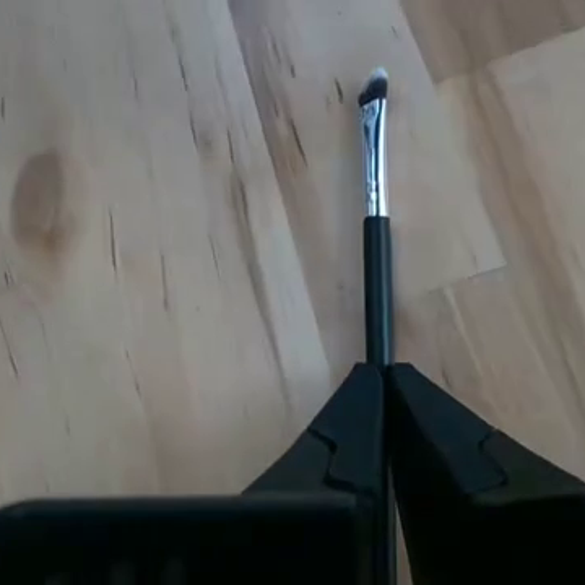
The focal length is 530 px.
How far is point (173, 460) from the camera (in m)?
0.100
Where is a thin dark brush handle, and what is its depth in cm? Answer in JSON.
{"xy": [379, 225], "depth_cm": 10.1}
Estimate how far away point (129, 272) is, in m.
0.109
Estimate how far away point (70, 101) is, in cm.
11.9
